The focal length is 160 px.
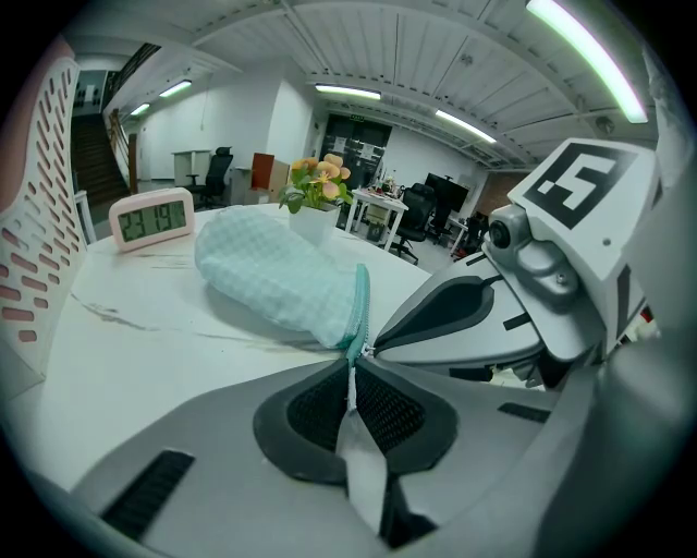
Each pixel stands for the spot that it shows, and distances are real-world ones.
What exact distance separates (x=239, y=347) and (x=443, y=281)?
0.545 ft

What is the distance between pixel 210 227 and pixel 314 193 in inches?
5.88

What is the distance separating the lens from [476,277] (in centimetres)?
9.7

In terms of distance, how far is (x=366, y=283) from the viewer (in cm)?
18.5

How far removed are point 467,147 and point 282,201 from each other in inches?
203.50

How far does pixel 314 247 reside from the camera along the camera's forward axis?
0.215m

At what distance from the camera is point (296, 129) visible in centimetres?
253.4

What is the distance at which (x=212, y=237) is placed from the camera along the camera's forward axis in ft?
0.387

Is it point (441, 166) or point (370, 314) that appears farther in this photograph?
point (441, 166)

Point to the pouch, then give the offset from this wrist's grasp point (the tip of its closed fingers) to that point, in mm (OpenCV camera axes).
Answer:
(286, 287), offset (-58, -46, 17)

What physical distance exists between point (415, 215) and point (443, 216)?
6.996 feet

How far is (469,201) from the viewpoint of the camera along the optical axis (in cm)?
364.7

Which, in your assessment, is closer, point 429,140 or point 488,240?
point 488,240

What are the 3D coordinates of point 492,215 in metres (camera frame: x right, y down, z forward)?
(0.089, -0.039, 0.079)

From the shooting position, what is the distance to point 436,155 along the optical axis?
3.364m

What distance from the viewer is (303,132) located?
2760mm

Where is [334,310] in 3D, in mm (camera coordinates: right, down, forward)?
(-12, 27, 138)

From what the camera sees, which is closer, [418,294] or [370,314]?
[418,294]
